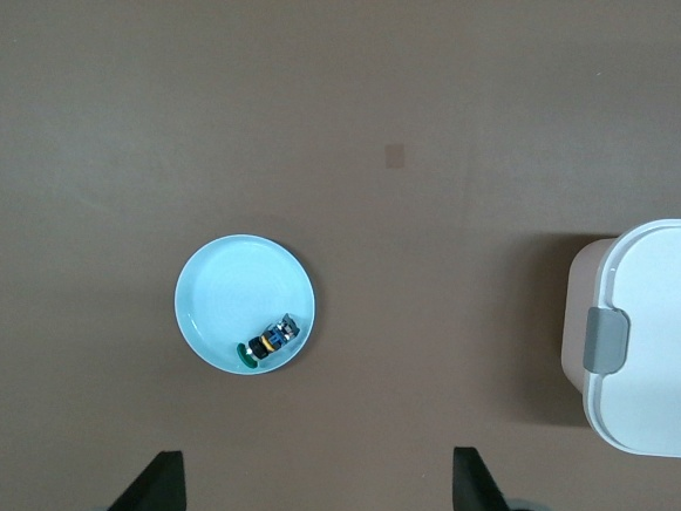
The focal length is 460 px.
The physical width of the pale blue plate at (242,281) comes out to 18.4cm.
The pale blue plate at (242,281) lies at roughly 60.4cm from the camera.
